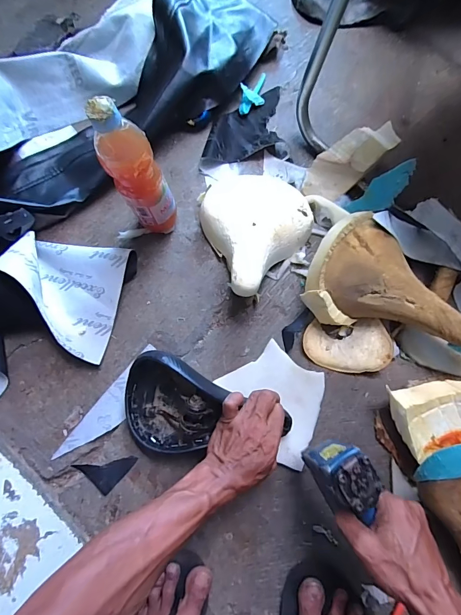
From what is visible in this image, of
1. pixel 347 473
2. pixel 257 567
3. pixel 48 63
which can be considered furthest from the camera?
pixel 48 63

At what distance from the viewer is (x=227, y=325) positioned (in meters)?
0.58

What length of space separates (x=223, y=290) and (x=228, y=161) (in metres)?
0.23

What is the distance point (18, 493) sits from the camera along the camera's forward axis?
1.682 feet

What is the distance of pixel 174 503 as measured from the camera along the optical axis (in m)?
0.40

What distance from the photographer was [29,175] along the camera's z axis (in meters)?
0.62

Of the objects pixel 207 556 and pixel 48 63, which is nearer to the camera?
pixel 207 556

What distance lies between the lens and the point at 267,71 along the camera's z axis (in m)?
0.69

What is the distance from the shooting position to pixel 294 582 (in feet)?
1.61

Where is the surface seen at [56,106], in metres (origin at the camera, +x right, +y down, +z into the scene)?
(-0.312, -0.359, 0.644)

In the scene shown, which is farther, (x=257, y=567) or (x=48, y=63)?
(x=48, y=63)

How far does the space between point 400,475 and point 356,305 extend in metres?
0.25

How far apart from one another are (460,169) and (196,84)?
0.48m

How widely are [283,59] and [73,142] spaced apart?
0.43 metres

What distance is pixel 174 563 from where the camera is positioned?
489mm

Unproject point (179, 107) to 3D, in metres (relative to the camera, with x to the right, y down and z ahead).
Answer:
(-0.086, -0.339, 0.608)

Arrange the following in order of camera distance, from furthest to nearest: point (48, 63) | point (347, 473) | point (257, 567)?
point (48, 63) > point (257, 567) > point (347, 473)

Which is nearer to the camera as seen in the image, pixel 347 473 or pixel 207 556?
pixel 347 473

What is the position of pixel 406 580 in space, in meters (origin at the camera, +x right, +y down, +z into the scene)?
(0.164, 0.254, 0.335)

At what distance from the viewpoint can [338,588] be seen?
48.4cm

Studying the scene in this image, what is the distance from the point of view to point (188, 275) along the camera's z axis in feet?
1.95

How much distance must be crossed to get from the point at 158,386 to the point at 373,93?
651 millimetres

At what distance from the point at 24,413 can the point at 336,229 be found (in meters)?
0.55
